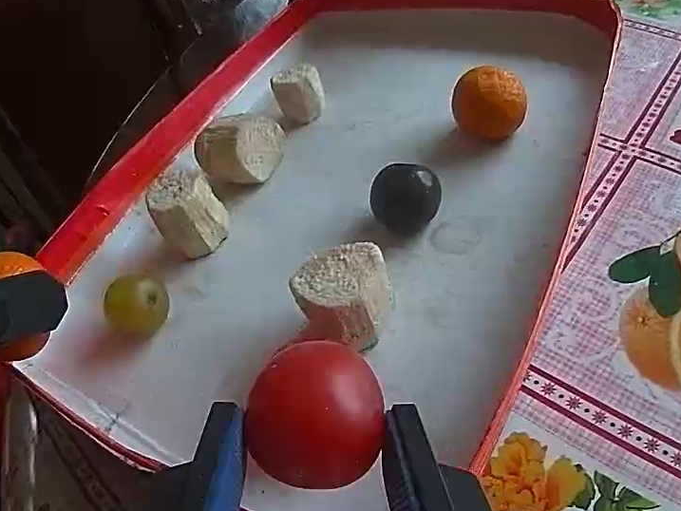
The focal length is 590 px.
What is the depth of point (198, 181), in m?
0.237
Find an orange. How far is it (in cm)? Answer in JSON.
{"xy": [486, 97], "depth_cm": 23.5}
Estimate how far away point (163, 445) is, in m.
0.193
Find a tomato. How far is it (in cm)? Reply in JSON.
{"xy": [312, 427], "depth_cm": 11.5}
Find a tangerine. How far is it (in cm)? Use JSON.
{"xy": [1, 264], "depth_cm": 17.3}
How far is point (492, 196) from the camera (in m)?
0.228
